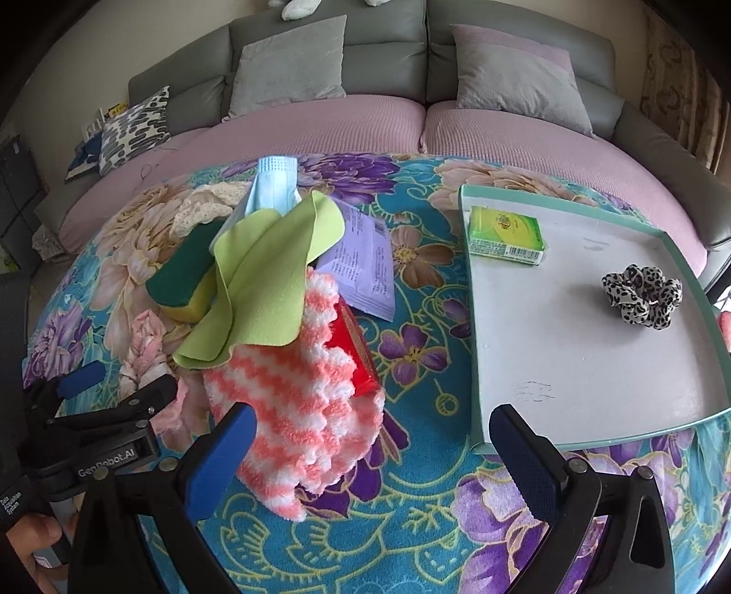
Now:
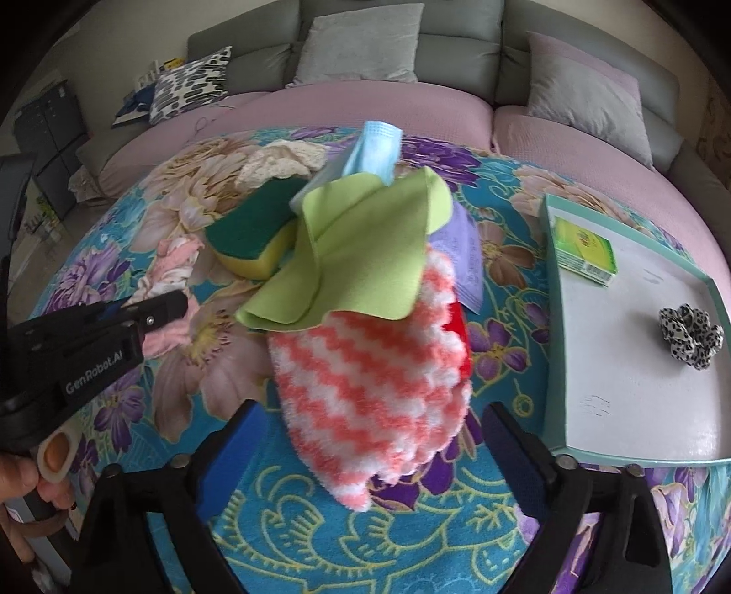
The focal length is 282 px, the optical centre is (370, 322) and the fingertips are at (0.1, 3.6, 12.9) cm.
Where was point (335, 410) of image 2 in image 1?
[256, 431]
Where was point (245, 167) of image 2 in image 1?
[177, 215]
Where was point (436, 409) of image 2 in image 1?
[340, 420]
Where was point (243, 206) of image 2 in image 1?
[176, 255]
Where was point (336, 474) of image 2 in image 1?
[262, 489]
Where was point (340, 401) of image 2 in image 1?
[259, 423]
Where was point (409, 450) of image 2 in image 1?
[323, 461]
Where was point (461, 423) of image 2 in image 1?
[378, 430]
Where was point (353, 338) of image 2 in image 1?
[266, 365]
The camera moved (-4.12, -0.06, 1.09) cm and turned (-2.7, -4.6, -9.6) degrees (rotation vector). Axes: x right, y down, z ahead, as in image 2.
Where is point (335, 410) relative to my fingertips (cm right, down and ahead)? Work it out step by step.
Same point in image 1: (256, 431)
Lens distortion: too large to triangulate
Depth by eye: about 12.9 cm
Right of the camera: about -1.6 cm
Down from the camera: about 4.2 cm
Offset = (right, down, depth) - fingertips = (-1.6, 4.2, 12.9) - (0.1, 3.6, 12.9) = (-1.7, 0.6, 0.0) cm
Between the fingers? yes
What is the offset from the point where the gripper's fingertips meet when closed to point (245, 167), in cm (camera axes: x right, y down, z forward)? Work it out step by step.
Same point in image 1: (177, 215)
Lens distortion: too large to triangulate
Depth by eye: about 24.4 cm
Right of the camera: about -13.3 cm
Down from the camera: about -16.5 cm
Offset = (right, down, depth) - fingertips = (-13.3, -16.5, 24.4) - (0.1, 3.6, 12.9) = (-13.4, -20.1, 11.5) cm
Between the fingers? no
